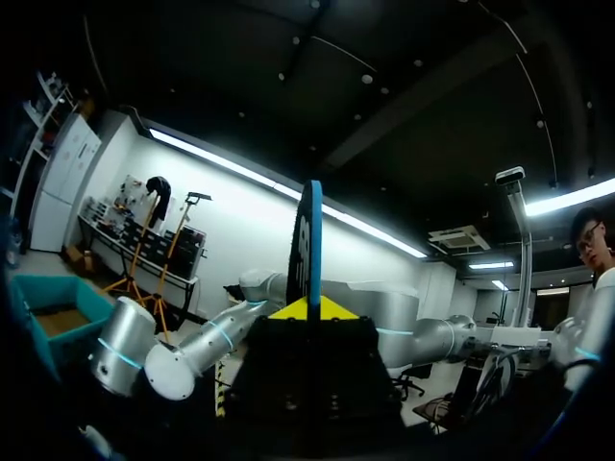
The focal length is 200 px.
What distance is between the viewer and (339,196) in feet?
11.355

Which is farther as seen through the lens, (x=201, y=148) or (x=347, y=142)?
(x=201, y=148)

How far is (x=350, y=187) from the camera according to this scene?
355.8 centimetres

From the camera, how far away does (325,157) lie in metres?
2.931

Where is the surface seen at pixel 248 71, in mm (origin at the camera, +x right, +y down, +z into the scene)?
(-811, -1998, 1956)

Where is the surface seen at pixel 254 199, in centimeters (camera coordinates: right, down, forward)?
(-94.1, -44.6, 323.4)

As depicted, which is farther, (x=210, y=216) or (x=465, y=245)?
(x=465, y=245)

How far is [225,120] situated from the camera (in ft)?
9.372

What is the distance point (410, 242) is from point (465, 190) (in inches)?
64.82

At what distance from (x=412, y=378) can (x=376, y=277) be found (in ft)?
7.144

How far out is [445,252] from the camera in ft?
13.546

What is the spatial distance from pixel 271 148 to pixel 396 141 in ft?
6.397

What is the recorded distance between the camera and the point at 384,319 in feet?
0.939

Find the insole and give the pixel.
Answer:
[309, 241]

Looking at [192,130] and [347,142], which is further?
[192,130]

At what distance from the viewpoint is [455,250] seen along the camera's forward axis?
4026 millimetres

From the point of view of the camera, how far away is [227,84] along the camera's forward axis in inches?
87.37

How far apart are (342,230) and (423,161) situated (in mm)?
1905
